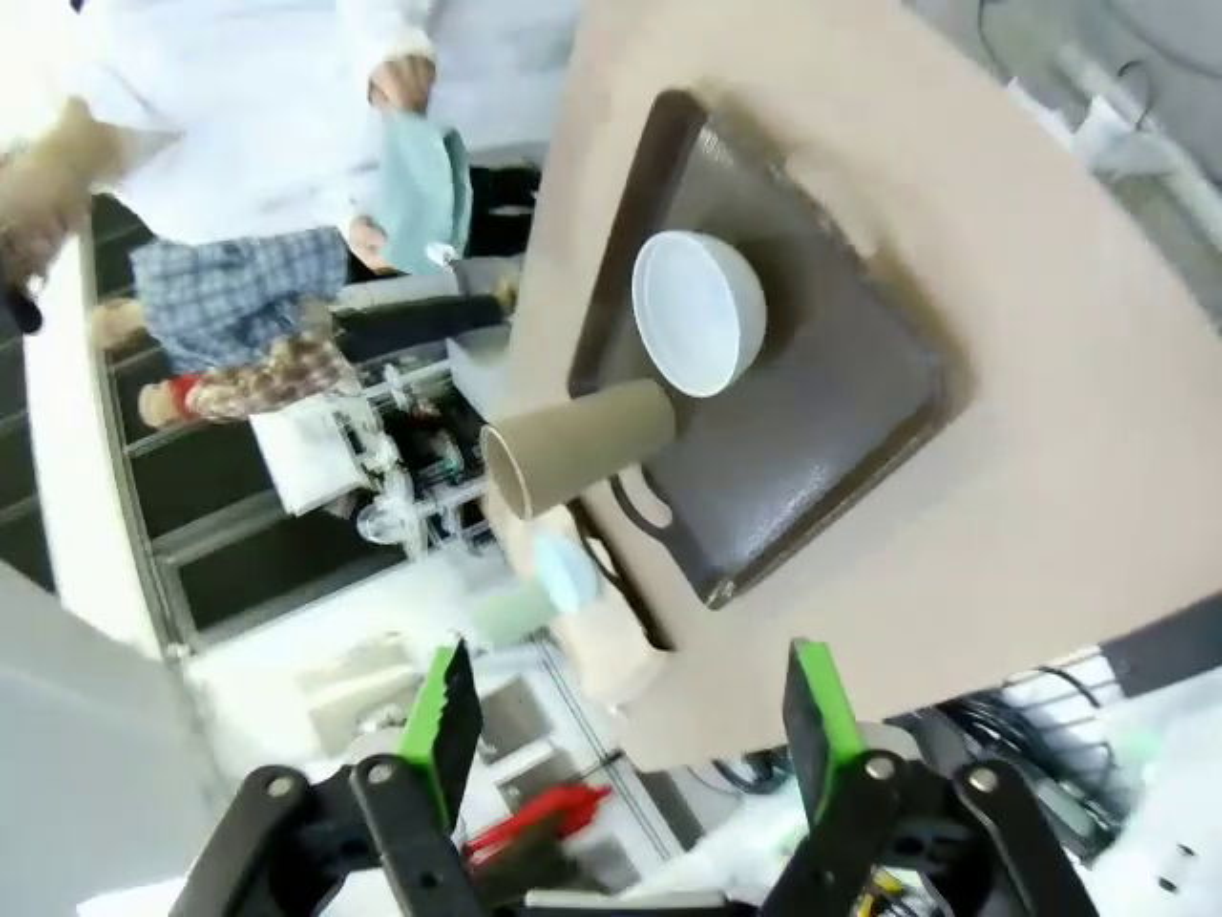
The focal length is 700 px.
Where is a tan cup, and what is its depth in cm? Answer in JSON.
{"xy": [573, 444], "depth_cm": 56.0}
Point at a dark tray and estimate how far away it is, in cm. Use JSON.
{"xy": [839, 432], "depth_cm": 45.5}
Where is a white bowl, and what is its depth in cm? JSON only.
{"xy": [695, 312], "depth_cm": 50.0}
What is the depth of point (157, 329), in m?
1.843
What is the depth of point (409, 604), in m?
4.573
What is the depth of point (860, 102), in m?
0.334
